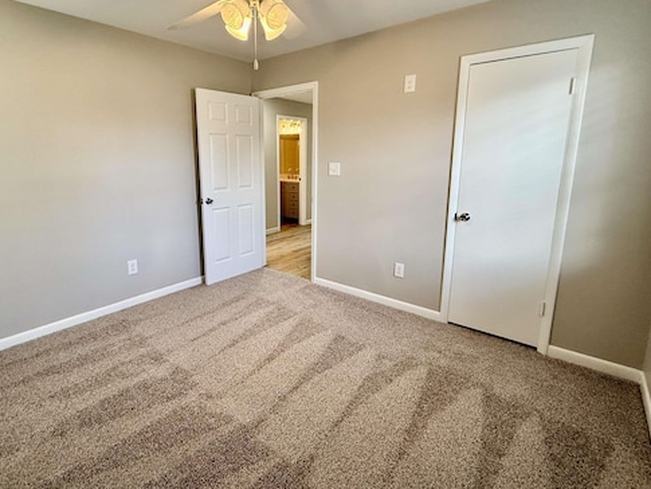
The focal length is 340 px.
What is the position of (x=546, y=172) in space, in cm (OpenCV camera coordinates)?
(138, -47, 229)

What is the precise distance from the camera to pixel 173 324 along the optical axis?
2.60 meters

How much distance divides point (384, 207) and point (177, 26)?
205cm

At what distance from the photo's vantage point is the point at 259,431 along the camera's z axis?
5.52 ft

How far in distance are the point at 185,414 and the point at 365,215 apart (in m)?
2.08

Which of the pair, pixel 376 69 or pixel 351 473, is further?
pixel 376 69

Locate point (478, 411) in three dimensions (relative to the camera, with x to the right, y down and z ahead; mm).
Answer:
(773, 854, 1942)

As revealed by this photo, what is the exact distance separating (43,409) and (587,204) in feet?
10.8

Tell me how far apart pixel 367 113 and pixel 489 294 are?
5.65 feet

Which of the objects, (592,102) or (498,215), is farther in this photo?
(498,215)

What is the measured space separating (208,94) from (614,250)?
328 cm

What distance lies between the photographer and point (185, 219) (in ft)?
10.5

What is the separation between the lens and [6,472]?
1.37m

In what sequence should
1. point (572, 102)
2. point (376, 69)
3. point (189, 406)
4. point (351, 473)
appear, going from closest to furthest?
point (351, 473), point (189, 406), point (572, 102), point (376, 69)

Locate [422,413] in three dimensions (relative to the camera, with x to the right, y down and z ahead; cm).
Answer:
(48, 86, 190)

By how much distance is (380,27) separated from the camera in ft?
8.63

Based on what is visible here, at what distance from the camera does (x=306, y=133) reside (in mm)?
6000

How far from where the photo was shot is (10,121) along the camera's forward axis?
194cm

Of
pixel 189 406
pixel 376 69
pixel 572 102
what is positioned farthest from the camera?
pixel 376 69

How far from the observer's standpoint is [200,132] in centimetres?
304

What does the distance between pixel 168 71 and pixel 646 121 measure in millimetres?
3362

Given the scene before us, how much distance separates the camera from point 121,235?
107 inches

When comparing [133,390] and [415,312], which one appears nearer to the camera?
[133,390]
